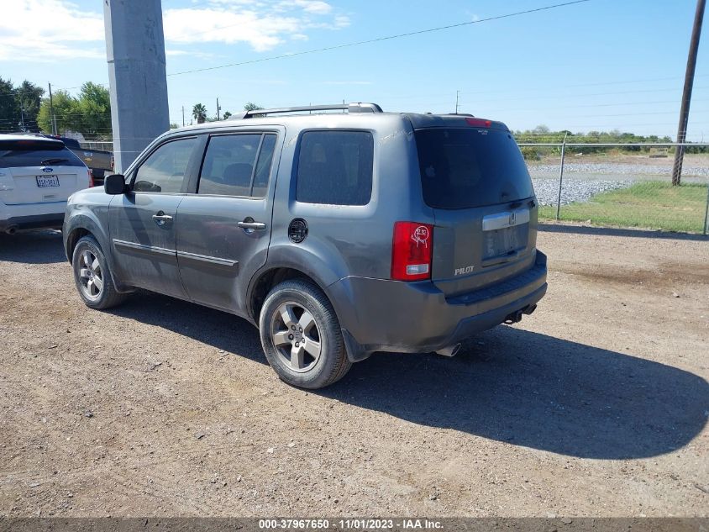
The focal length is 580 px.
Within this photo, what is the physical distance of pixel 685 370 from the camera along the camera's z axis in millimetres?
4736

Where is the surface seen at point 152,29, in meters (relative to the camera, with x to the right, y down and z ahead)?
(-3.90, -4.55, 11.18)

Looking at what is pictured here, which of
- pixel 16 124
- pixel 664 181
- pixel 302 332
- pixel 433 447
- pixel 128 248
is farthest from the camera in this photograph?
pixel 16 124

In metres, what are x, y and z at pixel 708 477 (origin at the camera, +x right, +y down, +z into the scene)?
(1.96, 1.17, 3.21)

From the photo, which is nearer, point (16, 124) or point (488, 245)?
point (488, 245)

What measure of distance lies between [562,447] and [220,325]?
3.48m

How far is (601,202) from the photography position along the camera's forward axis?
17104mm

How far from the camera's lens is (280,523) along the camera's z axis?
2.83 m

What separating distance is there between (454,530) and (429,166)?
2.12m

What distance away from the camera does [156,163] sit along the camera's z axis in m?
5.37

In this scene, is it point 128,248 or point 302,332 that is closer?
point 302,332

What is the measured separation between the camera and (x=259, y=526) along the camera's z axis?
2813 mm

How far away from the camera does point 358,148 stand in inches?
153

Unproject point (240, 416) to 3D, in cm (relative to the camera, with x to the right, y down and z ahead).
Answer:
(-77, 102, 392)

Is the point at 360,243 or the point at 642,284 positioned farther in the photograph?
the point at 642,284

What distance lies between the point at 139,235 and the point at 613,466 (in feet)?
14.0

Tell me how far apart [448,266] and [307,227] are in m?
1.01

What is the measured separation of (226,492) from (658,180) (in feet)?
59.2

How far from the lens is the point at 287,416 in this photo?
12.9ft

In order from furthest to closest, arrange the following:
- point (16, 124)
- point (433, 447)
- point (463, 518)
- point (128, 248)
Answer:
1. point (16, 124)
2. point (128, 248)
3. point (433, 447)
4. point (463, 518)

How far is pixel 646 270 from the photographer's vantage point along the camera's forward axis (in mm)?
8309

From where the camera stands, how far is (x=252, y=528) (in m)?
2.80

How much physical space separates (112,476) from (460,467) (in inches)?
76.8
